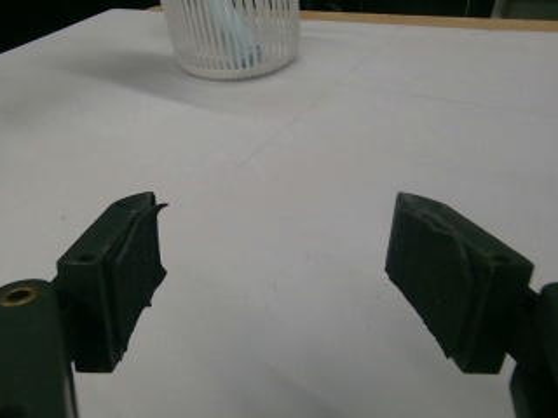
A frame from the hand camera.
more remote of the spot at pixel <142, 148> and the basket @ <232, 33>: The basket @ <232, 33>
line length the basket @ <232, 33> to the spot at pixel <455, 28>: 8.9 inches
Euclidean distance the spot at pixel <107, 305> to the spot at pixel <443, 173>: 7.8 inches
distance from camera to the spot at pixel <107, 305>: 2.8 inches
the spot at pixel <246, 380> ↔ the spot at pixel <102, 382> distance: 2.3 inches
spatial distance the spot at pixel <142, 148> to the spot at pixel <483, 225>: 8.7 inches
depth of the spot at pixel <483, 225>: 7.4 inches
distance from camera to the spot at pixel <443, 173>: 8.6 inches
